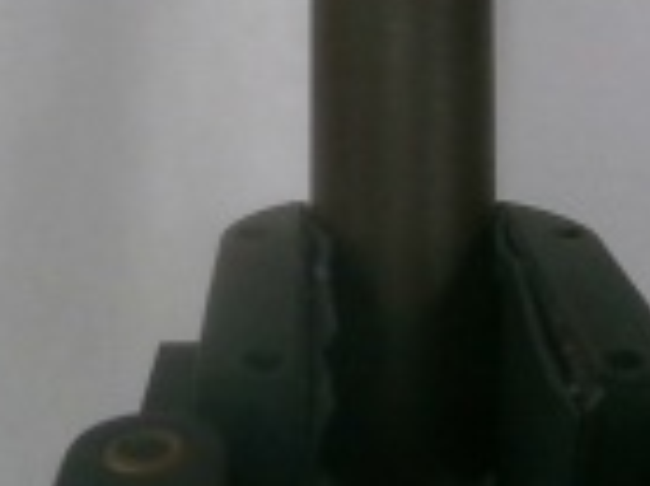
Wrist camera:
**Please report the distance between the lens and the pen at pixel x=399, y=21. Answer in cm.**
8cm

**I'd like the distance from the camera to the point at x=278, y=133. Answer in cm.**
17cm

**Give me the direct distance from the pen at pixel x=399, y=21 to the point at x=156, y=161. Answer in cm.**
9cm

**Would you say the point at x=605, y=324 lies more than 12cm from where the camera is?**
no

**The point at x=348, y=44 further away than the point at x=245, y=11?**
no

